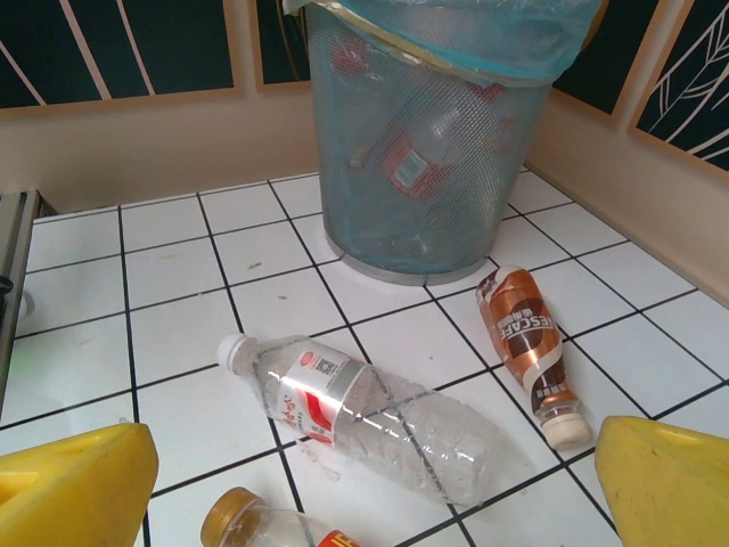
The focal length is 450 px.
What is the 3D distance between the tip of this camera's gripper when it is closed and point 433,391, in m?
0.25

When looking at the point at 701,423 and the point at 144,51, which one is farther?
the point at 144,51

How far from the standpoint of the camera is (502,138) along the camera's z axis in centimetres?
37.6

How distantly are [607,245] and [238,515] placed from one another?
52.6 centimetres

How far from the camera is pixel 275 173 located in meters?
0.74

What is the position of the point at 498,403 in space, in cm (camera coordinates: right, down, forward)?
(11.7, 10.9, 39.0)

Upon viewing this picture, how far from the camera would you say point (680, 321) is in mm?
476

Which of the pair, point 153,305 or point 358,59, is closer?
point 358,59

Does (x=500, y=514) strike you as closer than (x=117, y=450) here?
No

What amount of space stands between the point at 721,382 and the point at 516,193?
34.9 cm

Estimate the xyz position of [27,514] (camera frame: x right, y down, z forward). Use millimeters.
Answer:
(-45, 32, 60)

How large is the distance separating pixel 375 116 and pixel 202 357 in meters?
0.26

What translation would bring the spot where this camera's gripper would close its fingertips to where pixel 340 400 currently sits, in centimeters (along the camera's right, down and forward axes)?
(-1.9, 5.1, 22.1)

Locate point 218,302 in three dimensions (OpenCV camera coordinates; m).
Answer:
(-0.151, 0.025, 0.466)

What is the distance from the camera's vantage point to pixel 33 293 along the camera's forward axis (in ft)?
1.52

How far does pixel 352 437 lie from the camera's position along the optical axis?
1.050 feet

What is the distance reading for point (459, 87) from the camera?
1.069ft

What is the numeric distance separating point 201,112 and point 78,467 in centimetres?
65.1

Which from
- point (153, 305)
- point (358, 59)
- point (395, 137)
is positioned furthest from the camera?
point (153, 305)

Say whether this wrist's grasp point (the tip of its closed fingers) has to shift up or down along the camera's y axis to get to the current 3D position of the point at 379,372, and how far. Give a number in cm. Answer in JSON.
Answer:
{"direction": "down", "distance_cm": 3.7}

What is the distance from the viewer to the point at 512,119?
0.36m

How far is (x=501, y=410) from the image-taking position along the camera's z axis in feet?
1.26

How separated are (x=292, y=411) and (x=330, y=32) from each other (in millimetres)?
285

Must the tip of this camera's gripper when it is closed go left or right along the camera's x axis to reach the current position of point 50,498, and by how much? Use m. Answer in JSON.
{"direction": "left", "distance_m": 0.047}

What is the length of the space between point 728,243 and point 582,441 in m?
0.35

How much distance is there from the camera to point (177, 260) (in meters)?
0.51

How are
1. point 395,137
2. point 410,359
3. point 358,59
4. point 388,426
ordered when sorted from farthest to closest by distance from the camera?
point 410,359, point 395,137, point 358,59, point 388,426
